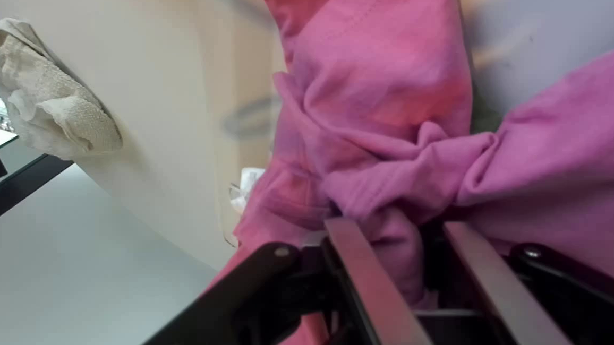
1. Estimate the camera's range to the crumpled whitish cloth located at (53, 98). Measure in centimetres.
53.0cm
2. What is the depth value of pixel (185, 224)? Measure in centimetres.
66.0cm
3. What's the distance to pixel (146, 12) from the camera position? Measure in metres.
0.403m
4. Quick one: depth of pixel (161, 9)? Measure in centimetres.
39.2cm
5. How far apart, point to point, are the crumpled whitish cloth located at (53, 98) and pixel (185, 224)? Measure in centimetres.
26.7cm
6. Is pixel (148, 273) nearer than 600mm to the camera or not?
nope
